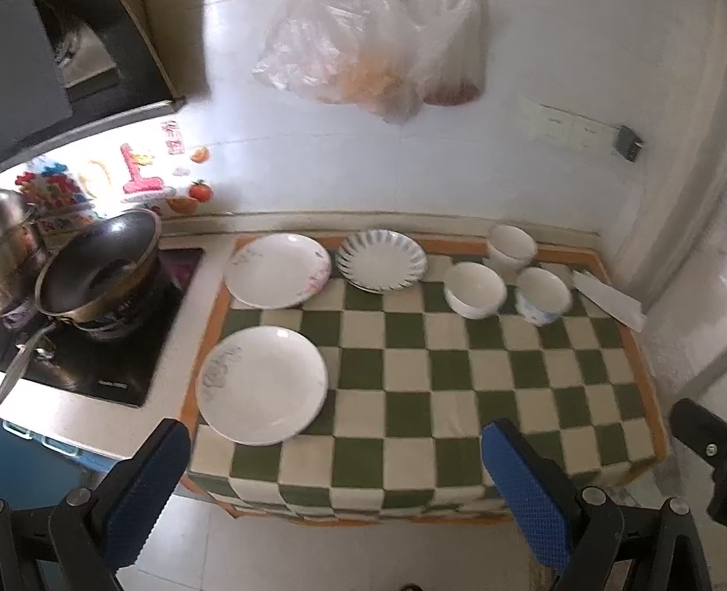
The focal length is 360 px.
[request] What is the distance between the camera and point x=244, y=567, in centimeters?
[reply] About 88.2 centimeters.
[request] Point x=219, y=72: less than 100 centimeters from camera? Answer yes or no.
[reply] Yes.
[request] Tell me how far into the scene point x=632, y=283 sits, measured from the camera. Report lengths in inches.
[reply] The depth is 26.8 inches.
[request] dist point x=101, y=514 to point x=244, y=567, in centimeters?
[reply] It comes to 123.3 centimeters.
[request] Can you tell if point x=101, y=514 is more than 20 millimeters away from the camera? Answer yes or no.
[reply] Yes.
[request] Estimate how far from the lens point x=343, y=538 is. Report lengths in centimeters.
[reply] The camera is 97.9 centimeters from point x=343, y=538.
